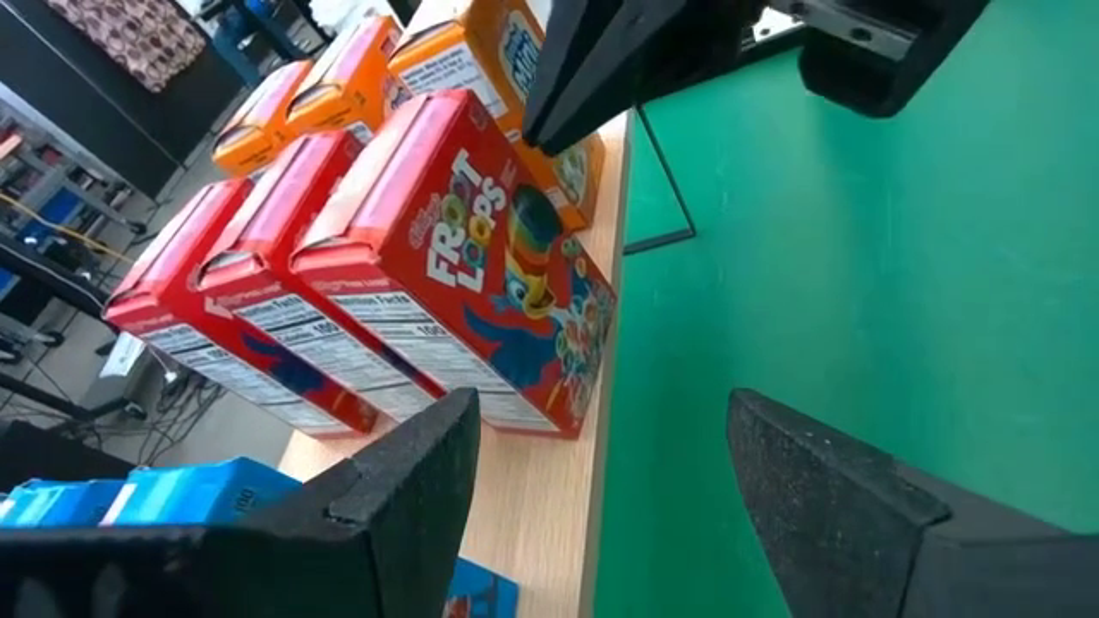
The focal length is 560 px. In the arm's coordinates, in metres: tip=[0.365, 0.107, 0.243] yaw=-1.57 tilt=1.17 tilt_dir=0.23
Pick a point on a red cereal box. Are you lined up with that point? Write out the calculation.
Red cereal box: at (440, 251)
Going straight down, the gripper lands: below the picture
Gap right in the picture ≈ -0.046 m
Gap up in the picture ≈ 0.068 m
Picture right, in the arm's axes = (cos(yaw), sin(yaw)) = (cos(-1.57), sin(-1.57)) = (0.001, -1.000)
Picture up, in the arm's axes = (-sin(yaw), cos(yaw)) = (1.000, 0.001)
Move = gap right * picture right + gap up * picture up = -0.046 * (0.001, -1.000) + 0.068 * (1.000, 0.001) = (0.068, 0.046) m
Target = tip + move = (0.365, 0.107) + (0.068, 0.046) = (0.433, 0.153) m
Length of the move = sqrt(0.068^2 + 0.046^2) = 0.082 m
Lined up (within 0.02 m)? 0.082 >= 0.02, so no
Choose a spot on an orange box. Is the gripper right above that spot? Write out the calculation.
Orange box: at (471, 42)
Going straight down, the gripper lands: below the picture
Gap right in the picture ≈ -0.035 m
Gap up in the picture ≈ 0.175 m
Picture right, in the arm's axes = (cos(yaw), sin(yaw)) = (cos(-1.57), sin(-1.57)) = (0.001, -1.000)
Picture up, in the arm's axes = (-sin(yaw), cos(yaw)) = (1.000, 0.001)
Move = gap right * picture right + gap up * picture up = -0.035 * (0.001, -1.000) + 0.175 * (1.000, 0.001) = (0.175, 0.035) m
Target = tip + move = (0.365, 0.107) + (0.175, 0.035) = (0.540, 0.142) m
Length of the move = sqrt(0.175^2 + 0.035^2) = 0.178 m
Lined up (within 0.02 m)? 0.178 >= 0.02, so no
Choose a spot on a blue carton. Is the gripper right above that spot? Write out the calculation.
Blue carton: at (43, 503)
Going straight down, the gripper lands: below the picture
Gap right in the picture ≈ -0.150 m
Gap up in the picture ≈ 0.003 m
Picture right, in the arm's axes = (cos(yaw), sin(yaw)) = (cos(-1.57), sin(-1.57)) = (0.001, -1.000)
Picture up, in the arm's axes = (-sin(yaw), cos(yaw)) = (1.000, 0.001)
Move = gap right * picture right + gap up * picture up = -0.150 * (0.001, -1.000) + 0.003 * (1.000, 0.001) = (0.003, 0.150) m
Target = tip + move = (0.365, 0.107) + (0.003, 0.150) = (0.368, 0.257) m
Length of the move = sqrt(0.003^2 + 0.150^2) = 0.150 m
Lined up (within 0.02 m)? 0.150 >= 0.02, so no
